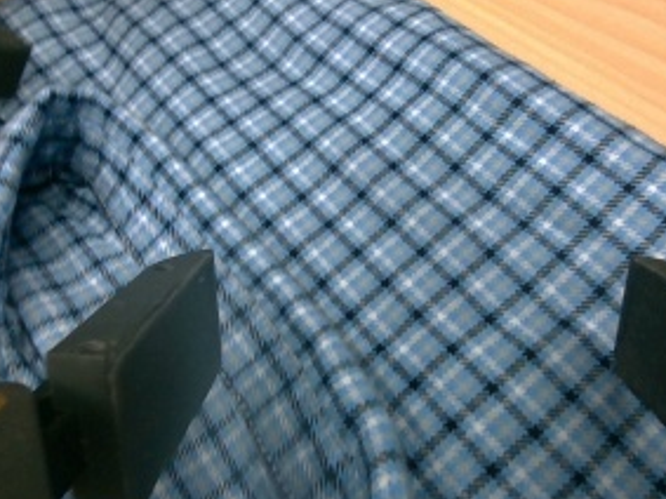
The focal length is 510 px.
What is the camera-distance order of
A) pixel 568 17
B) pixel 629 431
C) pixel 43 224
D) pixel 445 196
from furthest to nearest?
pixel 568 17 → pixel 43 224 → pixel 445 196 → pixel 629 431

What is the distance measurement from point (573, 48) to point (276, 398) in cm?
14.2

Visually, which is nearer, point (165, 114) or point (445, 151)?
point (445, 151)

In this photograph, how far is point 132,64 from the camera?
0.161 meters

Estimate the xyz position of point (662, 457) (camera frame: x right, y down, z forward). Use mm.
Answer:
(65, 41, 96)

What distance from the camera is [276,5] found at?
160mm

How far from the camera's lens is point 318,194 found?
0.434 feet

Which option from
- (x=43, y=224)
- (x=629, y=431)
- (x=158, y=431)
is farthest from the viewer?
(x=43, y=224)

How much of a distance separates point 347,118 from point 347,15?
36mm

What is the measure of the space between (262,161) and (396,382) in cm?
6.8

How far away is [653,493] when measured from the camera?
94 millimetres

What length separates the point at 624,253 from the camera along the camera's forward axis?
4.23 inches

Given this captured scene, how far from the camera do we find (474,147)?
12.4 centimetres

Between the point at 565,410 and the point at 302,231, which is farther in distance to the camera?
the point at 302,231

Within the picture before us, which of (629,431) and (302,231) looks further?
(302,231)

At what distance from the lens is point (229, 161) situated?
14.0 cm

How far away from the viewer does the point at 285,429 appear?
0.351 ft

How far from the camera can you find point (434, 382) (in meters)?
0.108

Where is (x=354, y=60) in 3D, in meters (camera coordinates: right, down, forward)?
(0.006, -0.053, 0.143)

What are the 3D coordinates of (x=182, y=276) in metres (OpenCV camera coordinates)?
(-0.022, 0.004, 0.078)

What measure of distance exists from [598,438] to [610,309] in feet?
0.088

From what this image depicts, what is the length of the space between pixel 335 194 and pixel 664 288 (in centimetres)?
7.8

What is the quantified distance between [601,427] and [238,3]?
157 mm
